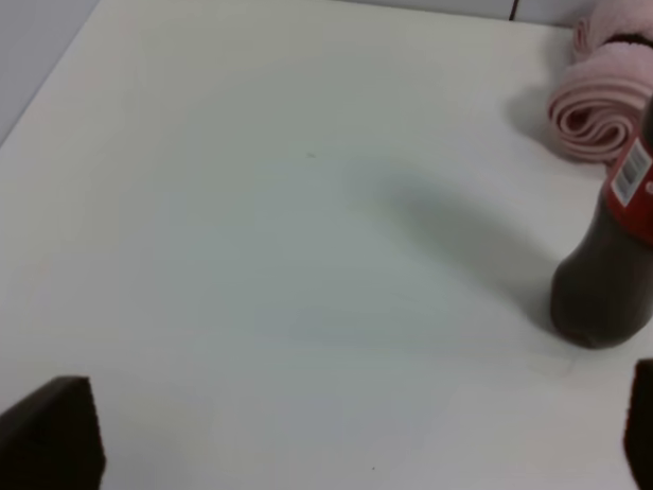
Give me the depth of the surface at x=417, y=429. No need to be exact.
roughly 34 cm
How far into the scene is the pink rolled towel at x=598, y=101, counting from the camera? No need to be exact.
roughly 43 cm
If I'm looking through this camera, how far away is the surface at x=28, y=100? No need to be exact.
roughly 50 cm
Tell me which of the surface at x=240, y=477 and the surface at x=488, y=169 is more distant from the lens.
the surface at x=488, y=169
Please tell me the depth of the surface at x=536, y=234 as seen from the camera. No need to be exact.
roughly 43 cm
